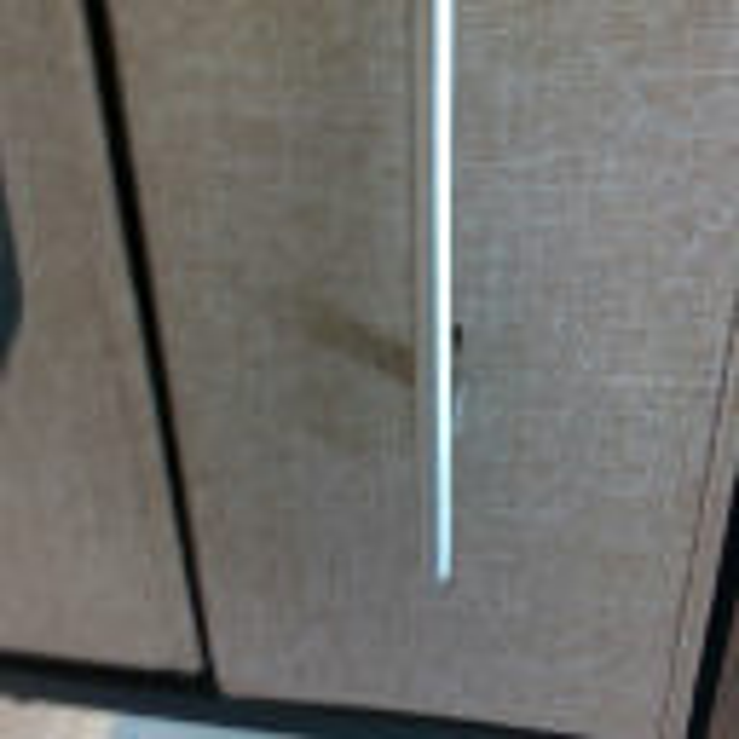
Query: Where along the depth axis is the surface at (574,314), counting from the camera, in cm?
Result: 23.1 centimeters
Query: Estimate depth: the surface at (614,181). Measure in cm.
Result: 21.4 centimeters
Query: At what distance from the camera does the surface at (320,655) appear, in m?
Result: 0.307 meters
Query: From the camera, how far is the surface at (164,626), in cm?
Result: 31.2 centimeters
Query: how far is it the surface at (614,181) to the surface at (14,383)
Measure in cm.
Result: 22.2 centimeters
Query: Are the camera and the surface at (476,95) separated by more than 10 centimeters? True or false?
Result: True
